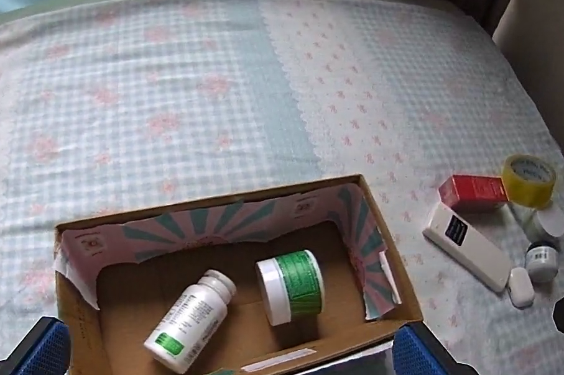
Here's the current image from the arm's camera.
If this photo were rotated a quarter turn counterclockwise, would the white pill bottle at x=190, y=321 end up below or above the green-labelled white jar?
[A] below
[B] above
[A] below
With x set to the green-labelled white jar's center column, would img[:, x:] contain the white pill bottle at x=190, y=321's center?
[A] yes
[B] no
[B] no
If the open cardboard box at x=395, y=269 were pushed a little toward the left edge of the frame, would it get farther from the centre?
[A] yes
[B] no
[B] no
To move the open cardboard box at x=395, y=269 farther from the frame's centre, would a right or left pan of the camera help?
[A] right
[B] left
[B] left
